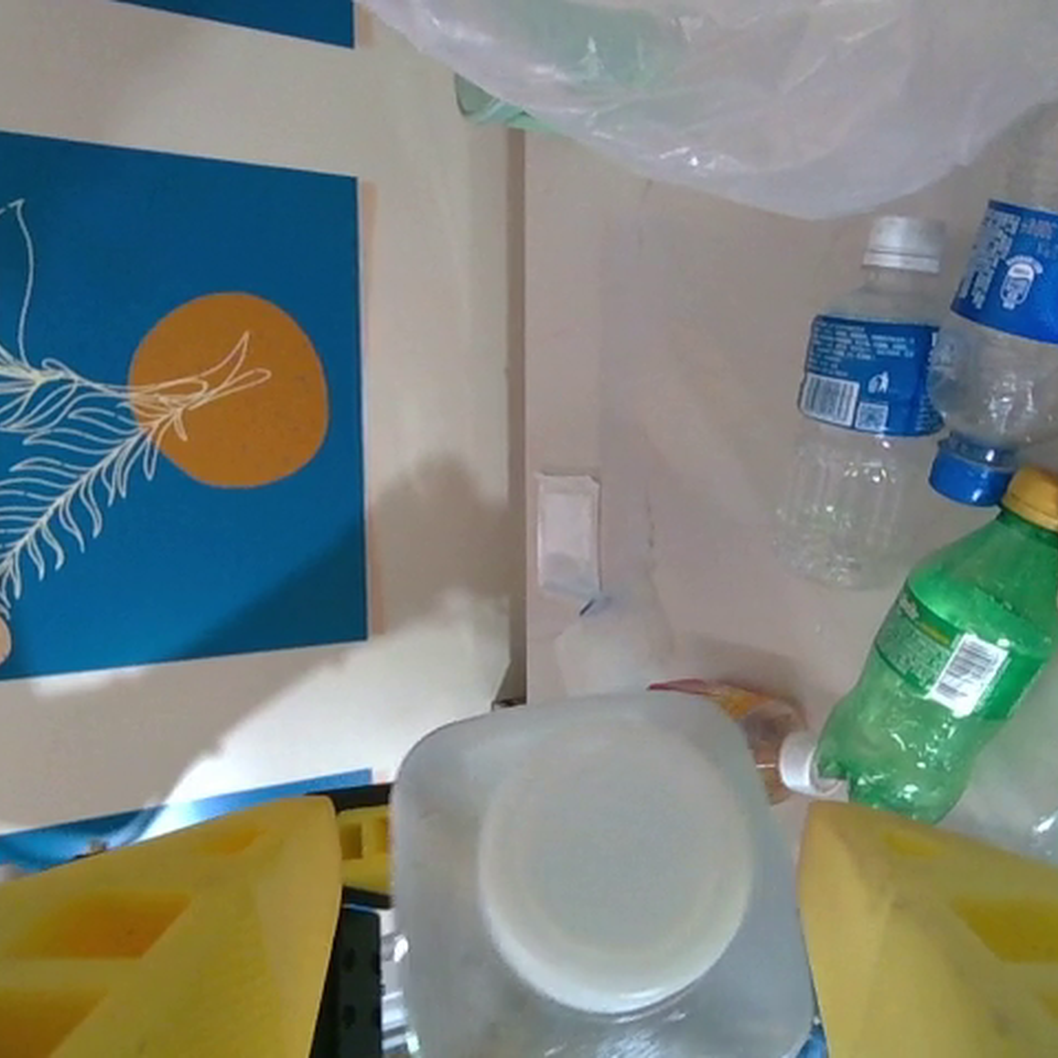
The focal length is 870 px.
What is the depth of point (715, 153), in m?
0.136
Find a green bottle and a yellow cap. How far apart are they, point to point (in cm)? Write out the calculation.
Green bottle: pixel (970, 629), depth: about 33.1 cm
Yellow cap: pixel (1043, 497), depth: about 32.1 cm
Offset in the image plane: about 5.5 cm
Depth offset = 33.1 - 32.1 = 1.0 cm
Distance = sqrt(offset in the image plane^2 + depth offset^2) = sqrt(5.5^2 + 1.0^2) = 5.6 cm
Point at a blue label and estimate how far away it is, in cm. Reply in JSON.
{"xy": [1050, 274], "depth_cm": 29.3}
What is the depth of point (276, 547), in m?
0.751
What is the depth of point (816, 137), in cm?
12.8
